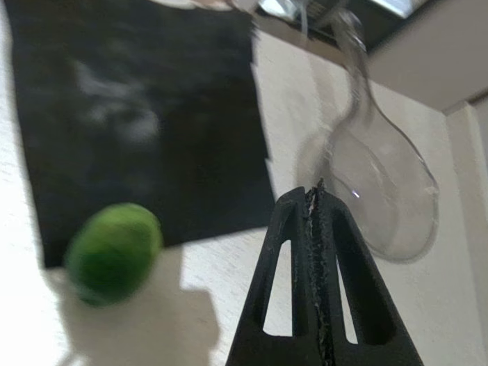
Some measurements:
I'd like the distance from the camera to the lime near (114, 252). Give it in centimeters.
30.1 cm
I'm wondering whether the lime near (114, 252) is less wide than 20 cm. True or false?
true
